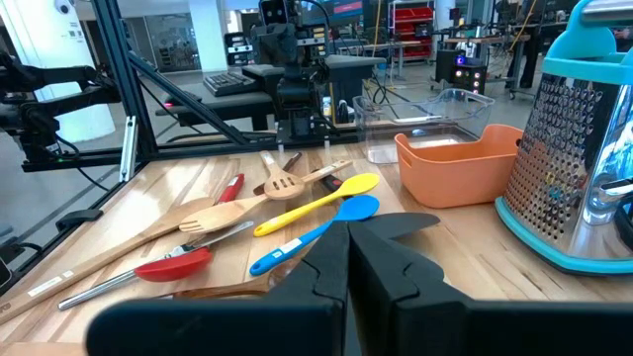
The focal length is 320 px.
<question>how do i move the hand so it points straight at the shiny steel handle at pixel column 111, row 285, left/right and up/down</question>
<answer>240 millimetres to the left and 180 millimetres down</answer>
<question>Which way is the yellow spoon at pixel column 361, row 183 from the fingertips, left or right, and how far?</question>
<answer>56 millimetres to the right</answer>
<question>Going 870 millimetres along the direction the fingers point: short of the yellow spoon at pixel column 361, row 183 still?</question>
<answer>no</answer>
<question>Going 82 millimetres along the direction the fingers point: short of the shiny steel handle at pixel column 111, row 285 still?</question>
<answer>yes</answer>
